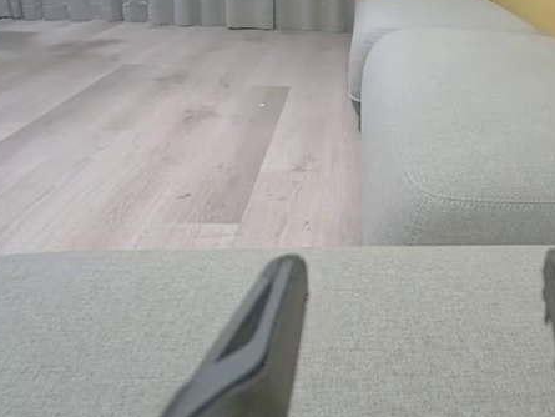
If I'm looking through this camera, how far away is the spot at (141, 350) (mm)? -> 361 mm
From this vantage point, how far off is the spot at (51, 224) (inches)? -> 54 in
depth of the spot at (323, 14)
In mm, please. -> 3719 mm
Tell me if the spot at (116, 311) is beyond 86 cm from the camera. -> no
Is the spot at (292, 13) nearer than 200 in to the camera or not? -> yes
